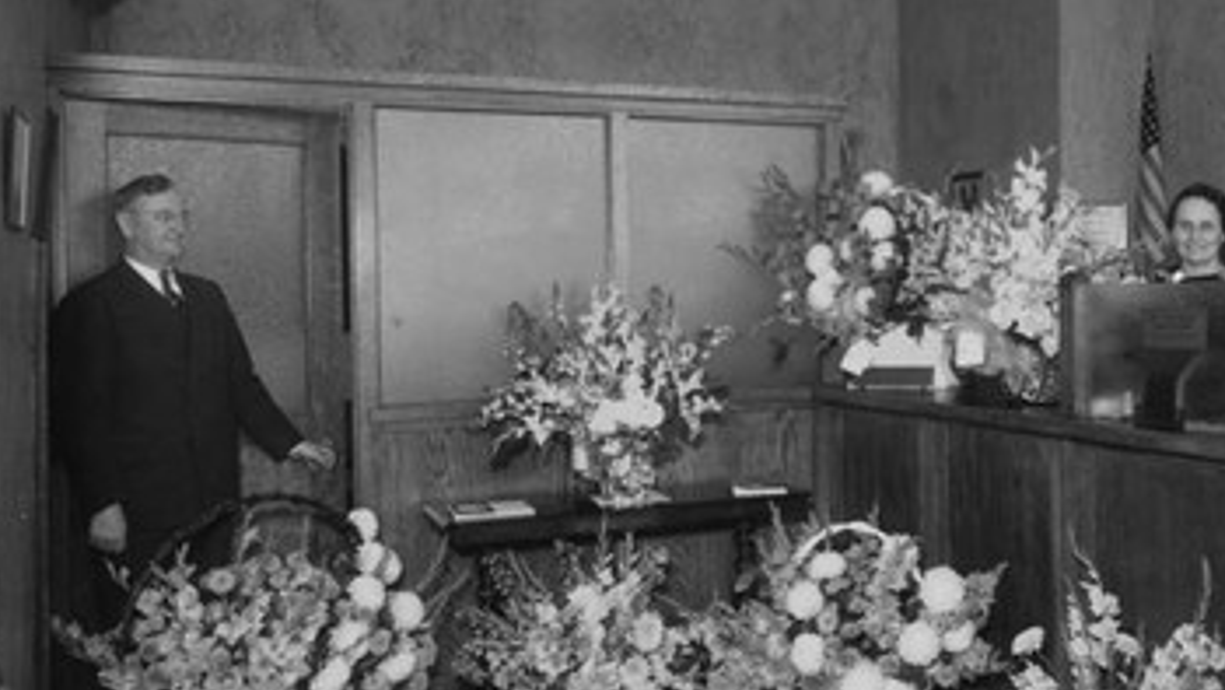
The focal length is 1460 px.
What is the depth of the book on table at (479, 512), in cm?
380.1
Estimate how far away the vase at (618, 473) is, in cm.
383.8
